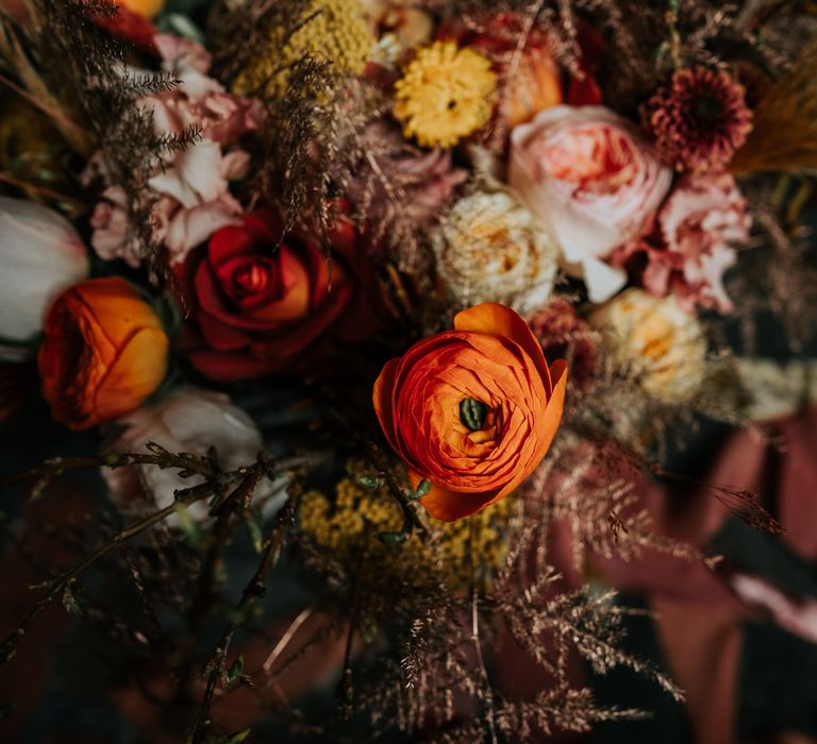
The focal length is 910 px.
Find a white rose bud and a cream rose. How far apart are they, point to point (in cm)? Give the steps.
White rose bud: at (177, 436), depth: about 34.3 cm
Cream rose: at (587, 186), depth: about 35.9 cm
Gap across the image: about 18.7 cm
Depth gap = 35.9 - 34.3 = 1.6 cm
Total distance = sqrt(gap across the image^2 + depth gap^2) = sqrt(18.7^2 + 1.6^2) = 18.8 cm
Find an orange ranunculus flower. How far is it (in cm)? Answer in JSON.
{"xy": [472, 409], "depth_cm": 31.5}
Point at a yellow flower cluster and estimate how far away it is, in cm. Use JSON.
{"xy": [411, 554], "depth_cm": 35.4}
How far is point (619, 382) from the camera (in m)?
0.37
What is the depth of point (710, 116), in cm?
35.8
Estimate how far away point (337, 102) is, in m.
0.33
